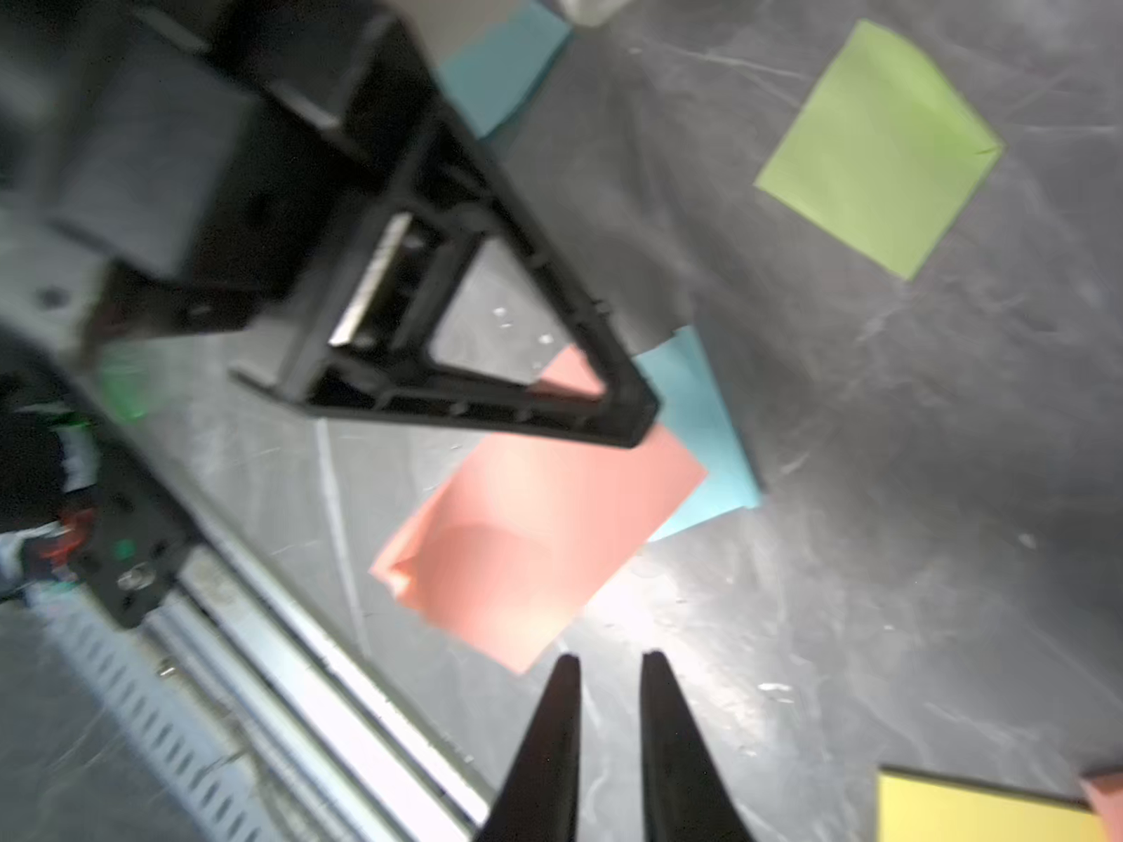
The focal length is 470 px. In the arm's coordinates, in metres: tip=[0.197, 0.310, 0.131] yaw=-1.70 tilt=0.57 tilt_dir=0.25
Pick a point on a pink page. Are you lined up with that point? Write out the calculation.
Pink page: pixel (544, 513)
Going straight down, the gripper lands at: (661, 547)
Error right in the picture ~ -0.021 m
Error up in the picture ~ 0.028 m
Picture right, in the arm's axes = (cos(yaw), sin(yaw)) = (cos(-1.70), sin(-1.70)) = (-0.129, -0.992)
Picture up, in the arm's axes = (-sin(yaw), cos(yaw)) = (0.992, -0.129)
Move = error right * picture right + error up * picture up = -0.021 * (-0.129, -0.992) + 0.028 * (0.992, -0.129) = (0.030, 0.017) m
Goal = tip + move = (0.197, 0.310) + (0.030, 0.017) = (0.227, 0.327) m
Distance to move = sqrt(0.030**2 + 0.017**2) = 0.034 m
Lined up (within 0.02 m)? 0.034 >= 0.02, so no
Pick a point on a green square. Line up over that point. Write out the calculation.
Green square: pixel (886, 156)
Going straight down, the gripper lands at: (661, 547)
Error right in the picture ~ 0.094 m
Error up in the picture ~ 0.155 m
Picture right, in the arm's axes = (cos(yaw), sin(yaw)) = (cos(-1.70), sin(-1.70)) = (-0.129, -0.992)
Picture up, in the arm's axes = (-sin(yaw), cos(yaw)) = (0.992, -0.129)
Move = error right * picture right + error up * picture up = 0.094 * (-0.129, -0.992) + 0.155 * (0.992, -0.129) = (0.142, -0.113) m
Goal = tip + move = (0.197, 0.310) + (0.142, -0.113) = (0.339, 0.197) m
Distance to move = sqrt(0.142**2 + (-0.113)**2) = 0.181 m
Lined up before moving (within 0.02 m)? 0.181 >= 0.02, so no
